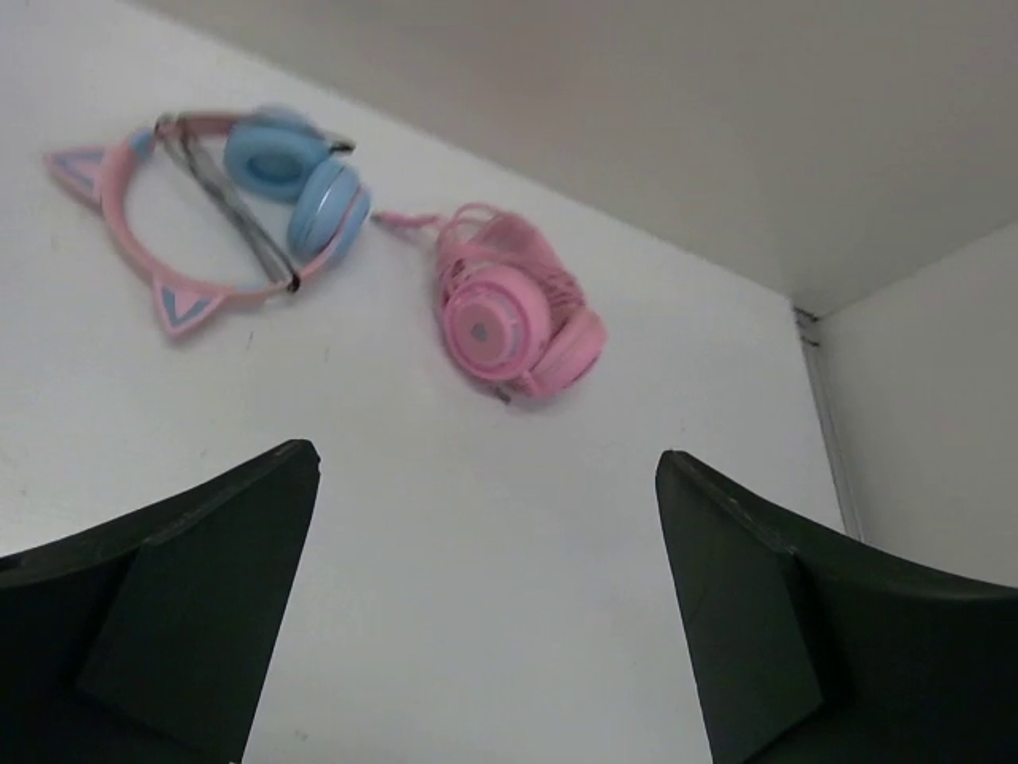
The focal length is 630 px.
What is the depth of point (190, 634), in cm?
9.2
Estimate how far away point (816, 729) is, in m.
0.074
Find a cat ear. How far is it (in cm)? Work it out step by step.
Location: (182, 309)
Edge pixels: (177, 336), (188, 289)
Span in pixels = √((188 − 177)² + (336 − 289)²) = 48 px
Real span ≈ 3.8 cm
Distance = focal length × real span / span in pixels = 630 × 3.8 / 48 = 49.9 cm
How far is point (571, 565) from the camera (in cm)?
60.0
